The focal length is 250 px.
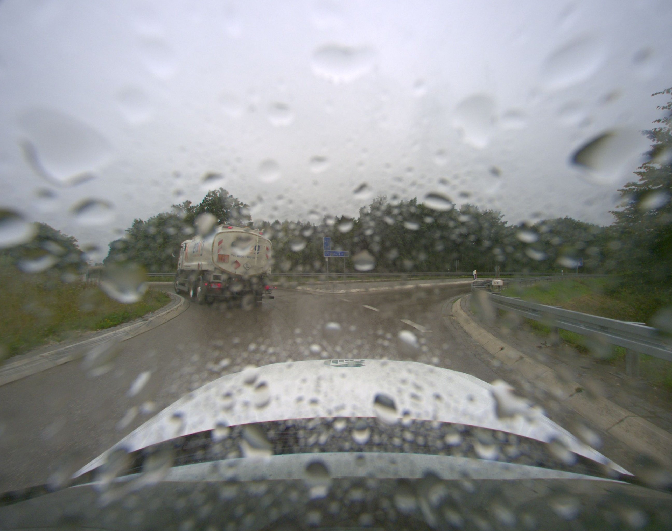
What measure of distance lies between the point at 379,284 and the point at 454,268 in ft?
94.2

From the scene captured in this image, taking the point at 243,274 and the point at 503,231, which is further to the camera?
the point at 503,231

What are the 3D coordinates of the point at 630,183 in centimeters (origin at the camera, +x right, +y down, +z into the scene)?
(688, -187, 596)

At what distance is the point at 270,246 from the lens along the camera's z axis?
10293 millimetres

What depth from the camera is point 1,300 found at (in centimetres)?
635

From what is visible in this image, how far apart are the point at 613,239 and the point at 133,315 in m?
13.1

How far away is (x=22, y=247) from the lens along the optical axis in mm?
63922

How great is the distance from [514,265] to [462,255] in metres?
15.7

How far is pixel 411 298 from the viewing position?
41.1 ft

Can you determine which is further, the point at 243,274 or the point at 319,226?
the point at 319,226

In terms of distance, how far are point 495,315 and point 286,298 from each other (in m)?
7.29

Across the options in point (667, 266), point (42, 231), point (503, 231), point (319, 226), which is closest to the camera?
point (667, 266)

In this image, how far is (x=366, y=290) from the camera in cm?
1623

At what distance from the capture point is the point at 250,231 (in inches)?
381

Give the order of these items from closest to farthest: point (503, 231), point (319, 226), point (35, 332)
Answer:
point (35, 332), point (319, 226), point (503, 231)

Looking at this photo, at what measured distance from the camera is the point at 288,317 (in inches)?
399

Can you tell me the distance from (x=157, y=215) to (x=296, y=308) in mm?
51180

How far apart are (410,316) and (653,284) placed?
604 cm

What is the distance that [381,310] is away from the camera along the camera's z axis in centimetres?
889

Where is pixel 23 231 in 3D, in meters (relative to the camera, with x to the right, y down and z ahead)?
(-85.75, -8.77, 67.96)

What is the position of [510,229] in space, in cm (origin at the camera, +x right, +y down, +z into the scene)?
(3008, -607, 4455)

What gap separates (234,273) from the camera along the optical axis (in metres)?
9.30
